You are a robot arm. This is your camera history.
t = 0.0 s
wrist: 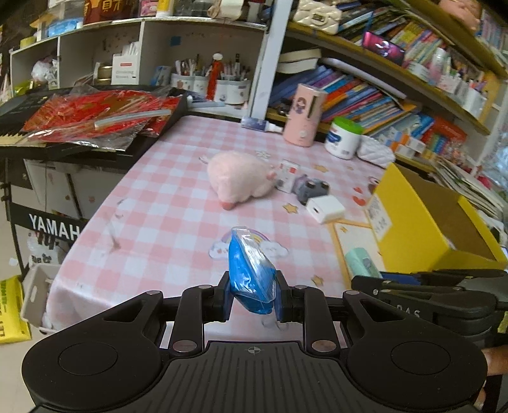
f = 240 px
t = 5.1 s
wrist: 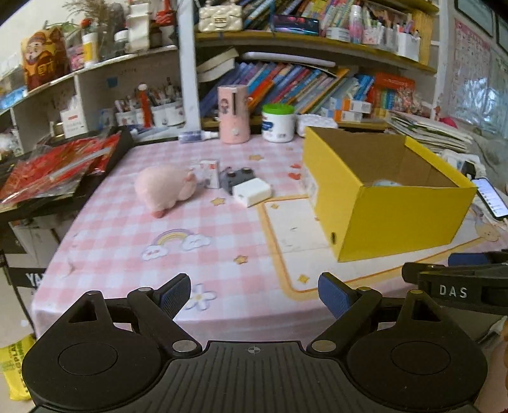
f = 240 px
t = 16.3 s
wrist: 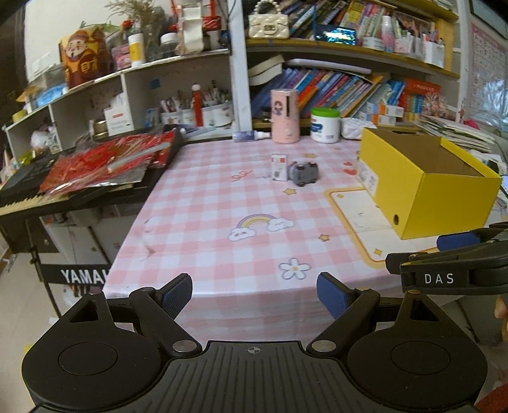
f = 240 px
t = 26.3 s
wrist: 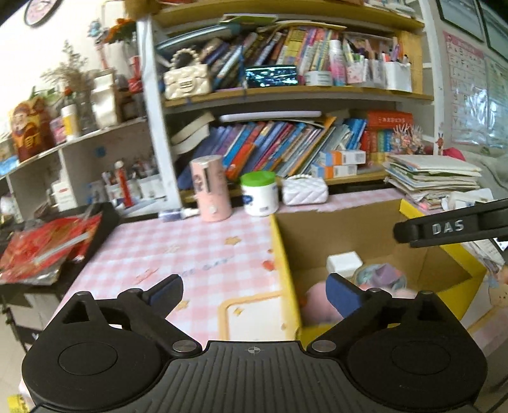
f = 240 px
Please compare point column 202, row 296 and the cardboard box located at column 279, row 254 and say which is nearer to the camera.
The cardboard box located at column 279, row 254.
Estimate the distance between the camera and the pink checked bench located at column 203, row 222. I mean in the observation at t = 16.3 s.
About 398 millimetres.
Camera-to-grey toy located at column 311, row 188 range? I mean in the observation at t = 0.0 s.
About 405 millimetres.
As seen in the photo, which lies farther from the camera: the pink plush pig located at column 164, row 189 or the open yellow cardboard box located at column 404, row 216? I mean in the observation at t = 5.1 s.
The pink plush pig.
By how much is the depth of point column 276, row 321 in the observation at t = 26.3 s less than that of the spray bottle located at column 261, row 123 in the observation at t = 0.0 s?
332 millimetres.
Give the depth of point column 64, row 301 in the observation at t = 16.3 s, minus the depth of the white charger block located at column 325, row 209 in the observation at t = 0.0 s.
534 millimetres.
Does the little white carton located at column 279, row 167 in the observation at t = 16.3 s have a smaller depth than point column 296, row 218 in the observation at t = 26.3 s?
Nope.
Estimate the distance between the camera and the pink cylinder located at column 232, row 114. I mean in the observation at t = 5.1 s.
About 613 millimetres.
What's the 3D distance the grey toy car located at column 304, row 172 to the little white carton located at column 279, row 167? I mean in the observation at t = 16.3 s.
About 54 millimetres.
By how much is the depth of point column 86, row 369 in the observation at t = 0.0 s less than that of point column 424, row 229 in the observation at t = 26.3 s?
99 millimetres.
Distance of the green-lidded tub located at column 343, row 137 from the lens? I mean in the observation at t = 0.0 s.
About 603 millimetres.
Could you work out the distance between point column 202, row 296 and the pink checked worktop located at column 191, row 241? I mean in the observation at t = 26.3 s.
About 197 millimetres.
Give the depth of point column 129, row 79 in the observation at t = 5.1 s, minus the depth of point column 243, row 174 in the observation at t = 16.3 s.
275 millimetres.
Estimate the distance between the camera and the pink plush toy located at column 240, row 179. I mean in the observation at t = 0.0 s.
About 346 millimetres.
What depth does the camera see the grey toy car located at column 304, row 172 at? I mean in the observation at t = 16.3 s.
About 471 millimetres.
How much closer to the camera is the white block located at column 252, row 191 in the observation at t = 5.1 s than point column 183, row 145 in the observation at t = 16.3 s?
387 millimetres.
